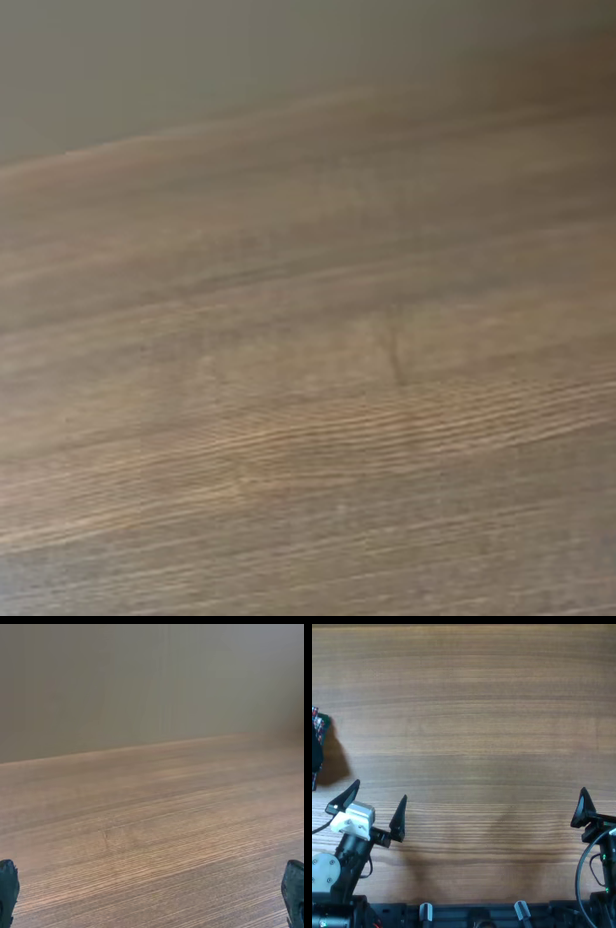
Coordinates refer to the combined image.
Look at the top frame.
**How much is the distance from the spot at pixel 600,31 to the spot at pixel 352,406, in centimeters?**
43.3 centimeters

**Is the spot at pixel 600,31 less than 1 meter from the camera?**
yes

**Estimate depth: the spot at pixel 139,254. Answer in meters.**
0.462 meters

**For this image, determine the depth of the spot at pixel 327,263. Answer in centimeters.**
42.4 centimeters

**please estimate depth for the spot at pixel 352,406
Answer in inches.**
13.1 inches

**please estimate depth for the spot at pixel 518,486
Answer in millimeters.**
287 millimeters

